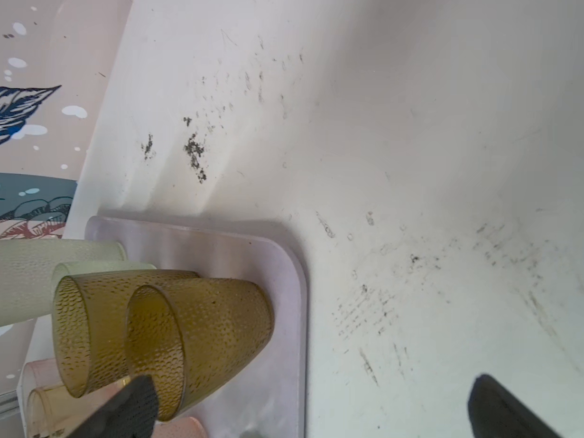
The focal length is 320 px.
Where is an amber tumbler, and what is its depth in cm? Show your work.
Position in the image: (199, 326)
Edge pixels: (164, 283), (228, 380)
Size in the image = sqrt((228 - 164)**2 + (380 - 283)**2) = 116 px
True size ~ 6.7 cm
Distance = focal length * true size / size in the image = 320 * 6.7 / 116 = 18.5 cm
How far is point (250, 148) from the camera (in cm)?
25.7
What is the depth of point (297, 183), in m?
0.228
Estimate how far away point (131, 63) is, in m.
0.382
